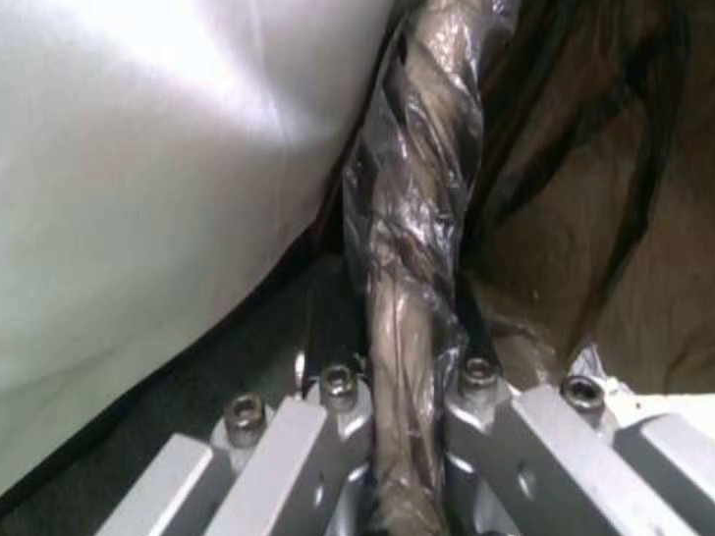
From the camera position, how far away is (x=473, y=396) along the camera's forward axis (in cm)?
10.2

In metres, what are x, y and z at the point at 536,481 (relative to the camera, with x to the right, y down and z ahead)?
(0.030, 0.027, 0.082)

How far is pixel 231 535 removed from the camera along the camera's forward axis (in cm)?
7.0

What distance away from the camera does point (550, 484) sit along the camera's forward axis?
0.260 ft

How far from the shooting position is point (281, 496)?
2.94 inches

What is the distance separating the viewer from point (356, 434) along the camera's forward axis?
3.91 inches

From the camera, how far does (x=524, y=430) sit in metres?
0.084

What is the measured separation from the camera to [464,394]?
103mm

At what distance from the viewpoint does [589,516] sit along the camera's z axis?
7.2cm

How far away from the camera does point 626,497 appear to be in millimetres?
70
